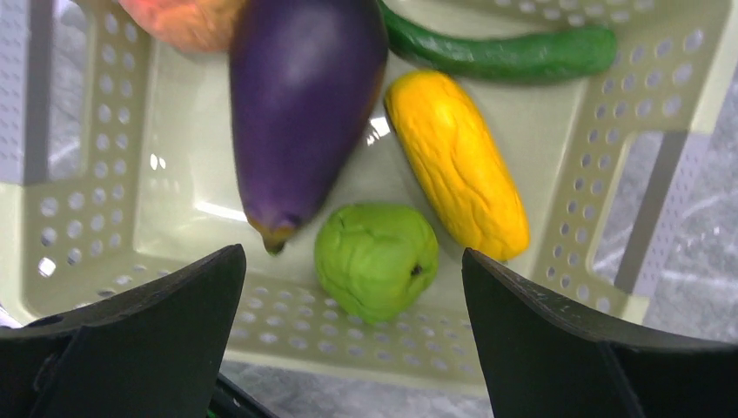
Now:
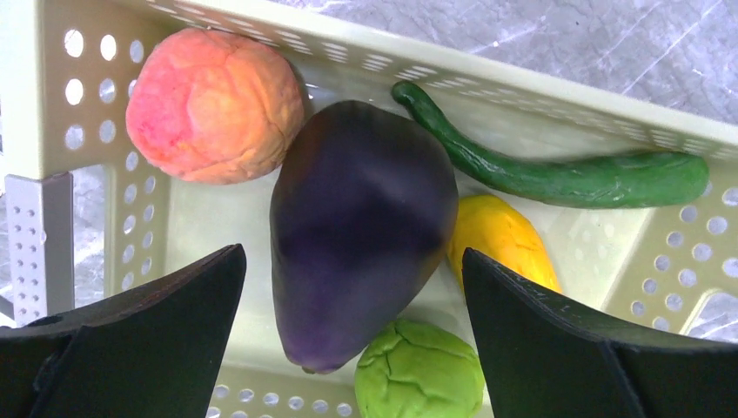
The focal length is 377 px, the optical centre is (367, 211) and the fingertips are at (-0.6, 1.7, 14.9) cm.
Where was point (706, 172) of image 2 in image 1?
[613, 39]
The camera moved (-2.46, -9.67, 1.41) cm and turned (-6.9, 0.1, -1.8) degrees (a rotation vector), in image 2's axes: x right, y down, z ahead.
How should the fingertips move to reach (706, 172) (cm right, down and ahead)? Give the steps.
In image 1: (613, 39)
Lens distortion: small
With the camera's turn undone = (613, 39) rotated by (6.9, -0.1, 1.8) degrees = (634, -10)
Parallax in y = -10 - 172 = -182 px
Pixels from centre = -10 - 211 = -221 px
Depth = (focal length * move down - pixels from centre * move ahead) / parallax = (377 * (-9.67) - (-221) * 1.41) / (-182) = (-3645.59 - (-311.61)) / (-182) = -3333.98 / (-182) = 18.3 cm
Right of the camera ~ 16.7 cm
Down from the camera ~ -1.9 cm
From the fingertips = (right, down, depth) - fingertips = (16.7, -1.9, 18.3) - (-0.6, 1.7, 14.9) = (17.3, -3.6, 3.4) cm
Is that point where the fingertips would close? no
